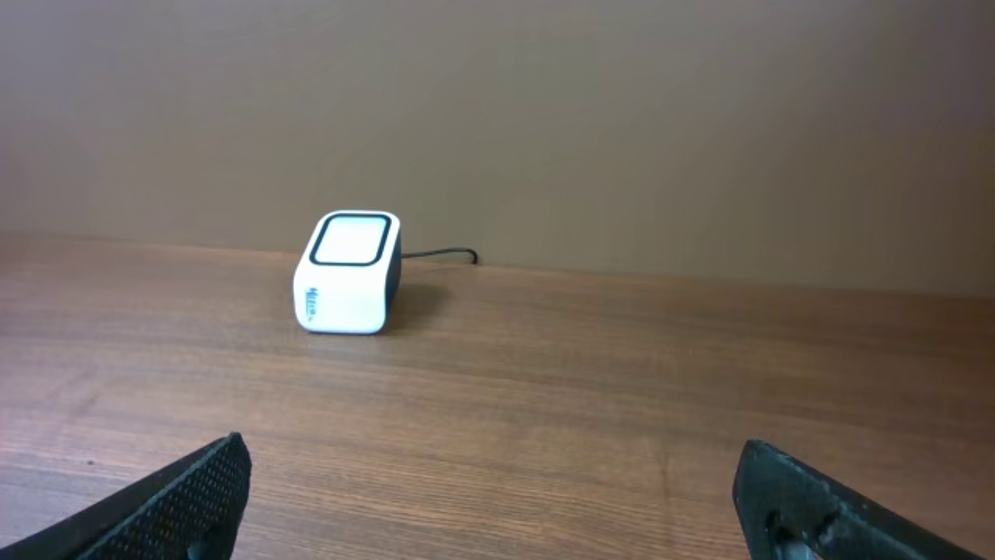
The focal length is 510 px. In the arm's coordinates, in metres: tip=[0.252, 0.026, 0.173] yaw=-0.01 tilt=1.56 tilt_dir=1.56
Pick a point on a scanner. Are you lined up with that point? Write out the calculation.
Scanner: at (349, 273)
Where the gripper would land if it went straight down: below the image
Gap right in the image ≈ -0.138 m
Gap up in the image ≈ 0.367 m
Image right, in the arm's axes = (cos(yaw), sin(yaw)) = (cos(-0.01), sin(-0.01)) = (1.000, -0.010)
Image up, in the arm's axes = (-sin(yaw), cos(yaw)) = (0.010, 1.000)
Move = gap right × image right + gap up × image up = -0.138 × (1.000, -0.010) + 0.367 × (0.010, 1.000) = (-0.134, 0.368) m
Goal = tip + move = (0.252, 0.026) + (-0.134, 0.368) = (0.118, 0.394) m
Length of the move = √((-0.134)² + 0.368²) = 0.392 m
Lined up (within 0.02 m)? 0.392 ≥ 0.02, so no
